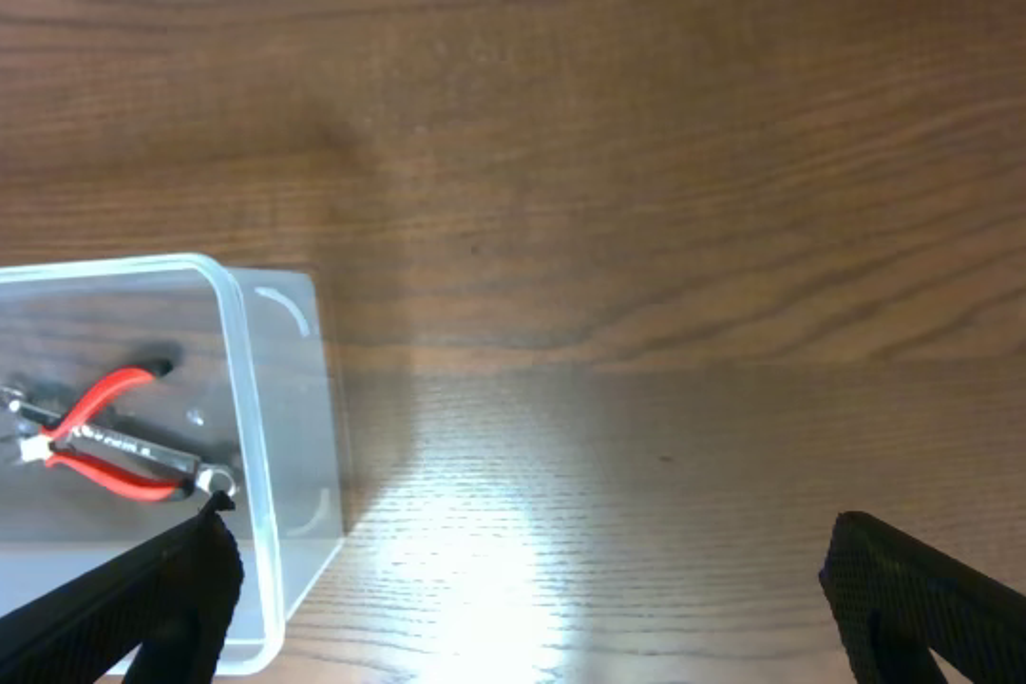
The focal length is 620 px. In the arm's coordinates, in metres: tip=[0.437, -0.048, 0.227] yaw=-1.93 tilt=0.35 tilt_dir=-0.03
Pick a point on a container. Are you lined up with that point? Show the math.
Container: pixel (31, 325)
Spot straight below the gripper: (581, 361)
Offset right in the picture ≈ -0.331 m
Offset up in the picture ≈ 0.016 m
Picture right, in the arm's axes = (cos(yaw), sin(yaw)) = (cos(-1.93), sin(-1.93)) = (-0.352, -0.936)
Picture up, in the arm's axes = (-sin(yaw), cos(yaw)) = (0.936, -0.352)
Move = offset right · picture right + offset up · picture up = -0.331 · (-0.352, -0.936) + 0.016 · (0.936, -0.352) = (0.131, 0.304) m
Target = tip + move = (0.437, -0.048) + (0.131, 0.304) = (0.568, 0.256) m
Distance to move = √(0.131² + 0.304²) = 0.331 m
Lined up (within 0.02 m)? 0.331 ≥ 0.02, so no
